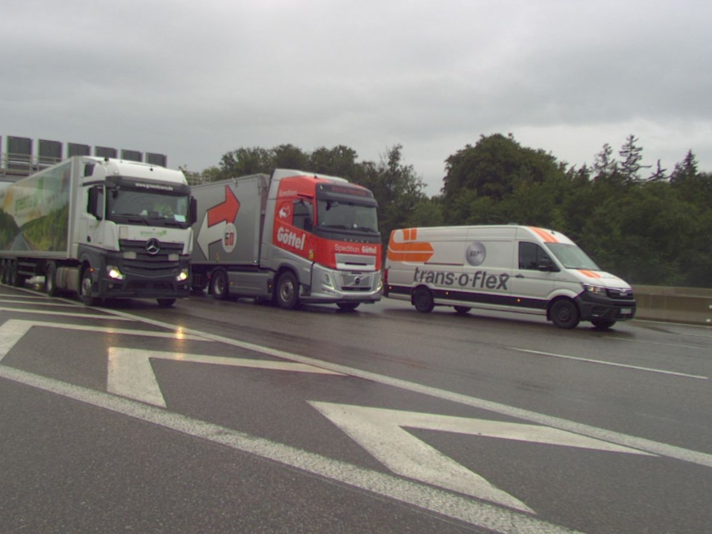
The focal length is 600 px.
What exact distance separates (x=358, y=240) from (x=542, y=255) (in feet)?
15.6

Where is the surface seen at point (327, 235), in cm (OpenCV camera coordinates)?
(-77, -84, 1606)

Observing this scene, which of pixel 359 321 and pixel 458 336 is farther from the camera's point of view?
pixel 458 336

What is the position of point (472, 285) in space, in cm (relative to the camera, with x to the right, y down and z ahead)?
(316, 48, 1693)

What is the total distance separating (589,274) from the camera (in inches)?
583

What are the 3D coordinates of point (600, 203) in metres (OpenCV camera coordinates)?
(30.89, -7.93, 79.28)

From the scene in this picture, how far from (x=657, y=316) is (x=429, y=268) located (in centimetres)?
760

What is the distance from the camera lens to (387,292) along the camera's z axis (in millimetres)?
19383

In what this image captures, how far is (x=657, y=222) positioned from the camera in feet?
244

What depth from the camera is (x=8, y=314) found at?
11389 mm

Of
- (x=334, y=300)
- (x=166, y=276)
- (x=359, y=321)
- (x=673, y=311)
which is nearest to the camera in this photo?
(x=359, y=321)

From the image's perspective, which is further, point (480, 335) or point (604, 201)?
point (604, 201)

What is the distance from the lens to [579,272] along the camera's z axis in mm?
14812

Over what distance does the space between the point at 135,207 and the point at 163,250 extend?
2.53 meters

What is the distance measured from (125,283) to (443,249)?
29.2ft

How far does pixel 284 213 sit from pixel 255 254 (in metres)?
1.89

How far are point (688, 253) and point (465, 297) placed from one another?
7266 cm

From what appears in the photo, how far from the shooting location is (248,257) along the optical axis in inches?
709

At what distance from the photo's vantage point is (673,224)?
75022mm

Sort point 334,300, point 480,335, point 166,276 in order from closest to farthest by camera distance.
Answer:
point 166,276, point 480,335, point 334,300

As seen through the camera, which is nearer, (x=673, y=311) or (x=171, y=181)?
(x=171, y=181)

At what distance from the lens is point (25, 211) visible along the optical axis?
20.6 meters

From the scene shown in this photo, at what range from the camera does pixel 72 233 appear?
52.4 feet
